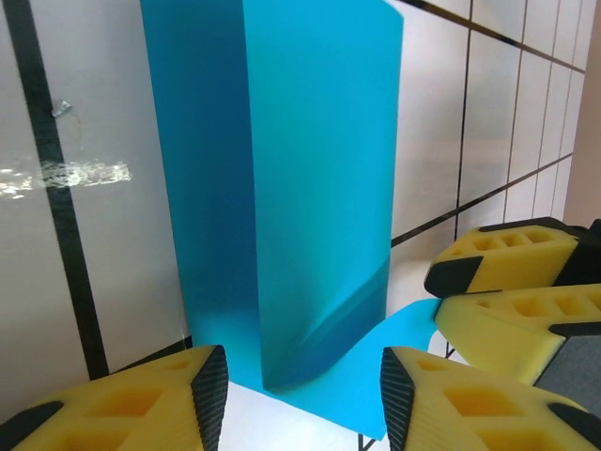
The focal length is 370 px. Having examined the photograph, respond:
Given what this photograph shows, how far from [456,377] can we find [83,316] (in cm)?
7.7

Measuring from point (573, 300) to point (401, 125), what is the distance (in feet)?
0.30

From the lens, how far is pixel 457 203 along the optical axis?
21.8cm

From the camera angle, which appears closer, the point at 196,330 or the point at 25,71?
the point at 25,71

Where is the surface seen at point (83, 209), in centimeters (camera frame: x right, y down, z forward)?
(-4.3, -0.4, 7.4)

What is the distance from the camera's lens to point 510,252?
15.8 centimetres

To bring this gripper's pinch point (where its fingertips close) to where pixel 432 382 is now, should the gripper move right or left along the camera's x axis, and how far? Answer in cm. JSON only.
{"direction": "right", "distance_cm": 2.4}

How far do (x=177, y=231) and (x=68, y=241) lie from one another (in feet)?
0.08

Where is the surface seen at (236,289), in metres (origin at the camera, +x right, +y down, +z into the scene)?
(-0.015, 0.015, 0.088)

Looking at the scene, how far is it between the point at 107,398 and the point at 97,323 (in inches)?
0.72

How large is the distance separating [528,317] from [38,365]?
0.15m

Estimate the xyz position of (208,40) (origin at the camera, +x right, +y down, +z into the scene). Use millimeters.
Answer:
(-18, -37, 73)

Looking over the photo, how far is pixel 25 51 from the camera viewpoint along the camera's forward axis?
63 millimetres

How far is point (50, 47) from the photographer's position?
66 millimetres

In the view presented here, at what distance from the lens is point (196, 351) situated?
84 millimetres

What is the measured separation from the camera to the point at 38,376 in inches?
2.85

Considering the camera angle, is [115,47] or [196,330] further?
[196,330]

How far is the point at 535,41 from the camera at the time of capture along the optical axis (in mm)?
283

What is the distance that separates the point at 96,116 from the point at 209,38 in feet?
0.09

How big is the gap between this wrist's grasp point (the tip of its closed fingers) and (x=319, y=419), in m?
0.07

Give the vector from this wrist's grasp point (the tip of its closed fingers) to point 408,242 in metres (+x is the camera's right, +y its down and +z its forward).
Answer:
(0.051, -0.027, 0.085)

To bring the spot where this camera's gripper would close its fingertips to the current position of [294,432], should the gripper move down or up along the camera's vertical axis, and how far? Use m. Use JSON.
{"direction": "down", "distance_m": 0.042}

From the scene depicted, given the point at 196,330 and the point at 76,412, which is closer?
the point at 76,412

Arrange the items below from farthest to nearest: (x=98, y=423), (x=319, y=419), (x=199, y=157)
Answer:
1. (x=319, y=419)
2. (x=199, y=157)
3. (x=98, y=423)

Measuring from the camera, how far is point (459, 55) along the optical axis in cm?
18.9

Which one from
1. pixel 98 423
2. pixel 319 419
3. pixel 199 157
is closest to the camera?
pixel 98 423

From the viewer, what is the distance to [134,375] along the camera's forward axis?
0.240 feet
